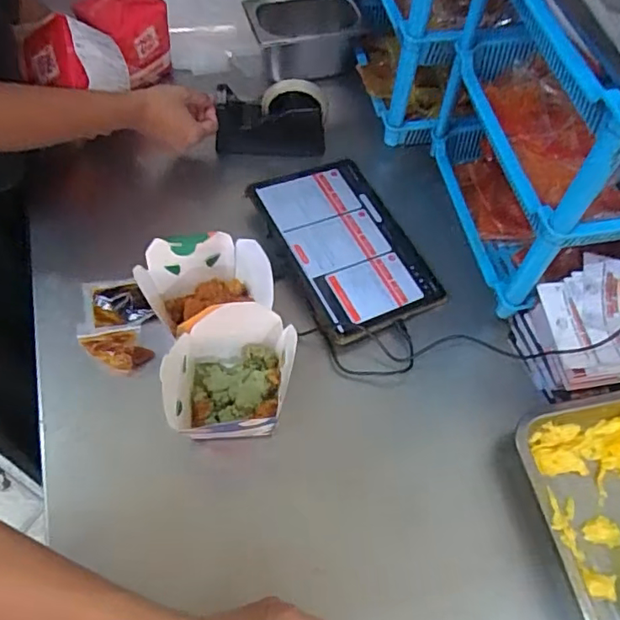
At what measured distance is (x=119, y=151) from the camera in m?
0.86

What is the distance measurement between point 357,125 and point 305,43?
0.14 meters

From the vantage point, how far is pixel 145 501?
71.2 centimetres

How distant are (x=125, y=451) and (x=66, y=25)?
1.648 feet

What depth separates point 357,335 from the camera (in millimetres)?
656

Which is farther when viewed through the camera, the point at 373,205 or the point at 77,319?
the point at 373,205

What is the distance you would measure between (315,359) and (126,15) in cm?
52.6

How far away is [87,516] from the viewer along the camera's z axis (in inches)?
27.82

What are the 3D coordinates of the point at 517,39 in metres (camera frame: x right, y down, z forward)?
(0.251, -0.326, 0.676)

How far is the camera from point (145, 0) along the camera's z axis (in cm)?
76.7

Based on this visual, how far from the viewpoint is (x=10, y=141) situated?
23.27 inches

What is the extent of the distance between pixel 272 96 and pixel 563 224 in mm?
423

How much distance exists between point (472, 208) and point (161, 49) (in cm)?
50.3

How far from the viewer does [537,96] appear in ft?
2.19

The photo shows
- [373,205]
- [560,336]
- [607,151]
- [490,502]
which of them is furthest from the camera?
[373,205]

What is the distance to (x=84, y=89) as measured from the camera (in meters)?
0.64

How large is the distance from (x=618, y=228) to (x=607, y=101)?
0.15 m

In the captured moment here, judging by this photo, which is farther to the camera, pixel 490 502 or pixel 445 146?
pixel 445 146

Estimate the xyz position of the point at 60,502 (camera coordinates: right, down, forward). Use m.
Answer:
(-0.310, 0.240, 0.700)

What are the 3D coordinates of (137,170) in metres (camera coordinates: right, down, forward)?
(-0.268, -0.217, 0.880)

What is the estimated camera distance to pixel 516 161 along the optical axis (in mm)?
648

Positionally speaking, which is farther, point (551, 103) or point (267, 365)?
point (551, 103)

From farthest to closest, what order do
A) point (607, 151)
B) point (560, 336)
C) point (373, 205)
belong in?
point (373, 205) → point (560, 336) → point (607, 151)
